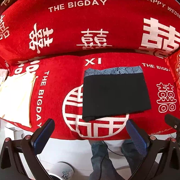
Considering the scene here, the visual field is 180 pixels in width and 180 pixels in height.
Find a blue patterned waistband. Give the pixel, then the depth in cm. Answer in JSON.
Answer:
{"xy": [114, 70], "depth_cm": 35.1}

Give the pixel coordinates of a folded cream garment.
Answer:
(15, 97)

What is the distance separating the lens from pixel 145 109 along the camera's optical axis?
27.7cm

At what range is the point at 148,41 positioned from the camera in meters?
0.374

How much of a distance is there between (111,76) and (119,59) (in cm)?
19.6

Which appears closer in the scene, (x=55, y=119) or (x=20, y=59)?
(x=55, y=119)

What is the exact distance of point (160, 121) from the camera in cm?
31.4

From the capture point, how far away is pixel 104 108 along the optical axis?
30.3 cm

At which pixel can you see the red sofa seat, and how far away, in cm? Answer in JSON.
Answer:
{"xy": [56, 85], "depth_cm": 43.2}

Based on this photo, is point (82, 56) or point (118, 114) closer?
point (118, 114)

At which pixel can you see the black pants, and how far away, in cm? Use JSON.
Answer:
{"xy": [114, 95], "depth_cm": 31.4}

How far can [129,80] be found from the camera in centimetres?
32.5

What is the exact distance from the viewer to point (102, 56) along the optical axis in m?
0.487

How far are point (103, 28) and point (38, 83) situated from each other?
0.479 m

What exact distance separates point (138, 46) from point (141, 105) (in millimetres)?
372

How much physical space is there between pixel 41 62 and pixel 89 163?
1013 mm

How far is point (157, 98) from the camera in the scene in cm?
34.9

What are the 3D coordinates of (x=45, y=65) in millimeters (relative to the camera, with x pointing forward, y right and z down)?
(502, -300, -171)

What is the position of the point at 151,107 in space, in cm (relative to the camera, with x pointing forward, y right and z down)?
(34.2, 31.1, 8.2)

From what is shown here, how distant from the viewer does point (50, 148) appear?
0.703 metres
